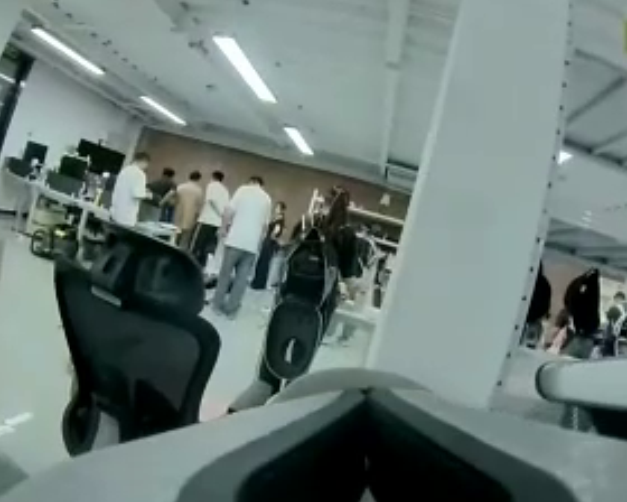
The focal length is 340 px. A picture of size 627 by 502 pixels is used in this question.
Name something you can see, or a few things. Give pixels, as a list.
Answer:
- hall (198, 216)

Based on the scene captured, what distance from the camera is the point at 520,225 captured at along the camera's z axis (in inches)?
19.56

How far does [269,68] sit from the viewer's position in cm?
351.7

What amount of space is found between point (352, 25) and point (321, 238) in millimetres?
1730

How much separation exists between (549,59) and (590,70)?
12.19 inches

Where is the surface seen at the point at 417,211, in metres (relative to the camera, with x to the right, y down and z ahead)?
(0.169, -0.064, 0.531)

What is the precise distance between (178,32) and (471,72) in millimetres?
3261

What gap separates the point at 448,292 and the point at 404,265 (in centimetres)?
8.7

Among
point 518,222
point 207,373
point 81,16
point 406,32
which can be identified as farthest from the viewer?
point 81,16

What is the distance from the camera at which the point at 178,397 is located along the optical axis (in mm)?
817

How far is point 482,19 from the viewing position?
1.642 ft

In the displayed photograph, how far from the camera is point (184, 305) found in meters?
0.763

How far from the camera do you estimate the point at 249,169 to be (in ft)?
15.202

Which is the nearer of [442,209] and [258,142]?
[442,209]

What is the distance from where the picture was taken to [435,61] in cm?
242.0

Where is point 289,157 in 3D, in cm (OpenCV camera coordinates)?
(-33.9, -126.3, 454.1)

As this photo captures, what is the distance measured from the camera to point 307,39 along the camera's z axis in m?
2.711

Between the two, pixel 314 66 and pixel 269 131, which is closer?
pixel 314 66
